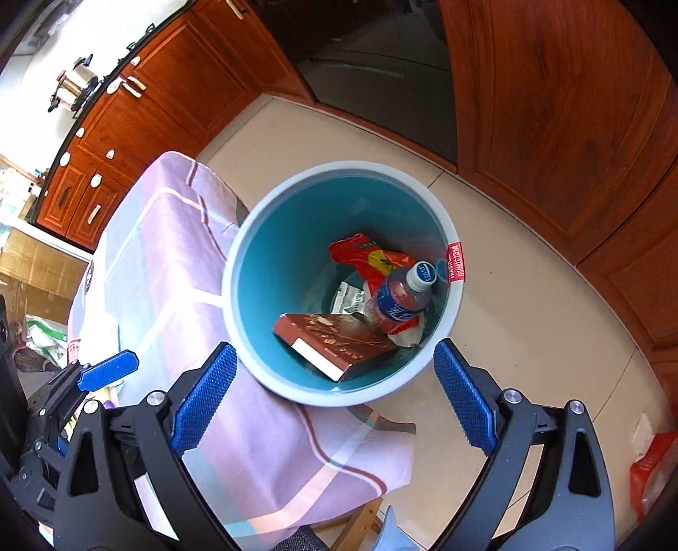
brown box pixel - (334, 343)
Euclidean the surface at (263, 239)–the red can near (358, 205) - No red can in view.
